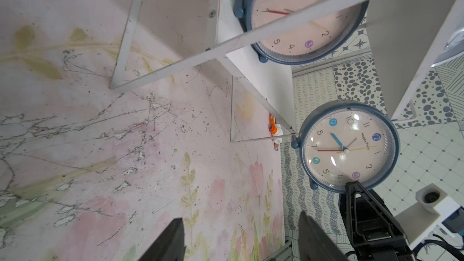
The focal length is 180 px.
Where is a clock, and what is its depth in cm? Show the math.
Pixel: (347, 142)
Edges: (328, 102), (367, 188)
Size in pixels = √((367 − 328)² + (188 − 102)²) = 94 px
Real size ≈ 12.7 cm
Distance = focal length × real size ÷ size in pixels = 180 × 12.7 ÷ 94 = 24.3 cm
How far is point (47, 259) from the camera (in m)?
0.17
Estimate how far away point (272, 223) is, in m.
0.63
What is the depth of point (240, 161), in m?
0.50
